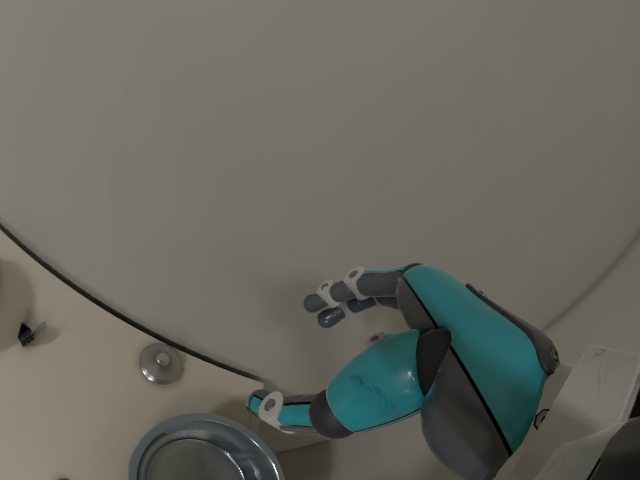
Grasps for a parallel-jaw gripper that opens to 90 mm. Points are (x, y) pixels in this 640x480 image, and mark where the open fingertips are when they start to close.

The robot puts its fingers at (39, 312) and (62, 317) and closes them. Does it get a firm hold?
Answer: No

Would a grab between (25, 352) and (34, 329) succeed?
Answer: Yes

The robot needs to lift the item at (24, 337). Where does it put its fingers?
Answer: [[15, 339], [40, 336]]

